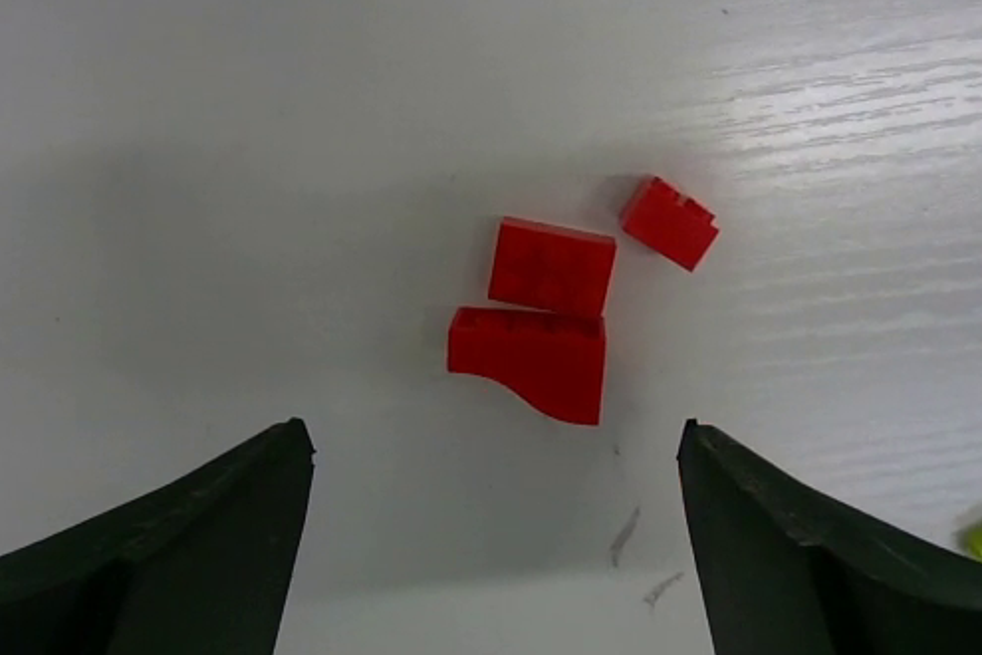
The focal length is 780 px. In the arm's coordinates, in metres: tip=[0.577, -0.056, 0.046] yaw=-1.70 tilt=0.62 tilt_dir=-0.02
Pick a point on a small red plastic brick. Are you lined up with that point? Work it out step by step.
Small red plastic brick: at (671, 223)
Where the gripper would land if lowered straight down: (506, 394)
Error right in the picture: about 0.033 m
Error up in the picture: about 0.041 m
Picture right, in the arm's axes = (cos(yaw), sin(yaw)) = (cos(-1.70), sin(-1.70)) = (-0.129, -0.992)
Picture up, in the arm's axes = (-sin(yaw), cos(yaw)) = (0.992, -0.129)
Move = error right * picture right + error up * picture up = 0.033 * (-0.129, -0.992) + 0.041 * (0.992, -0.129) = (0.036, -0.038) m
Goal = tip + move = (0.577, -0.056) + (0.036, -0.038) = (0.613, -0.094) m
Length of the move = sqrt(0.036^2 + (-0.038)^2) = 0.052 m
Lined up (within 0.02 m)? 0.052 >= 0.02, so no
